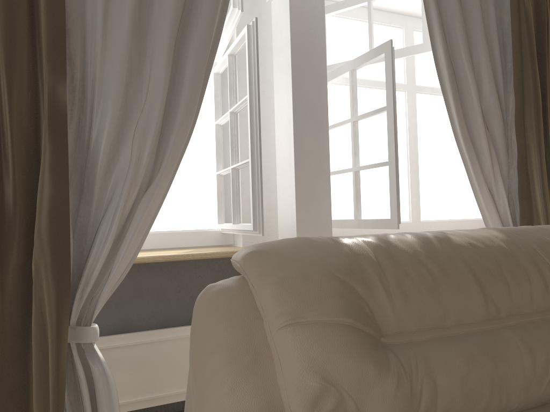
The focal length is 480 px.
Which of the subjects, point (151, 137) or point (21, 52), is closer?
point (21, 52)

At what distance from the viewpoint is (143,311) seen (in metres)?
2.32

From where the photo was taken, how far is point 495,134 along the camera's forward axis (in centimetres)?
238

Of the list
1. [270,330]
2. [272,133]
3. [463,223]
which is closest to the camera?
[270,330]

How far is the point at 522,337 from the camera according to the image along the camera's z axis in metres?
1.21

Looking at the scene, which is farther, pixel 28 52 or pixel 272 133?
pixel 272 133

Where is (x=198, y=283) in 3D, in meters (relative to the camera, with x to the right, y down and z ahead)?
(-0.39, 0.40, 2.44)

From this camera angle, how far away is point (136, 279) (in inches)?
90.9

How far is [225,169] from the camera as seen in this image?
7.84ft

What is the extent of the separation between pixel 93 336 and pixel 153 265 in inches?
31.5

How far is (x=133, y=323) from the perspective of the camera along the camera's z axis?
90.4 inches

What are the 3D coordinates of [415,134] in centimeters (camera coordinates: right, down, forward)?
(95, -48, 323)

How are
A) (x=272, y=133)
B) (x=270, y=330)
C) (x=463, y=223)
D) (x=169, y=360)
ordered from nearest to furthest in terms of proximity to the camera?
1. (x=270, y=330)
2. (x=169, y=360)
3. (x=272, y=133)
4. (x=463, y=223)

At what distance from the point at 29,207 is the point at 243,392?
3.06ft

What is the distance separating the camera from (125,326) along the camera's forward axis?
2279 millimetres

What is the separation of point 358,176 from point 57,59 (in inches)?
63.8

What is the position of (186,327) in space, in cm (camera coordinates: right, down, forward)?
(-43, 59, 229)

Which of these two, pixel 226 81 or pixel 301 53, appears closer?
pixel 301 53

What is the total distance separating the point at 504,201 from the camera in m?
2.36

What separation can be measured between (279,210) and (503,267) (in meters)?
1.29

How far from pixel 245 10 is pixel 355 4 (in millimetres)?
659

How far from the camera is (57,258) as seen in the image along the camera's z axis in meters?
1.45

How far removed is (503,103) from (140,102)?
178 centimetres
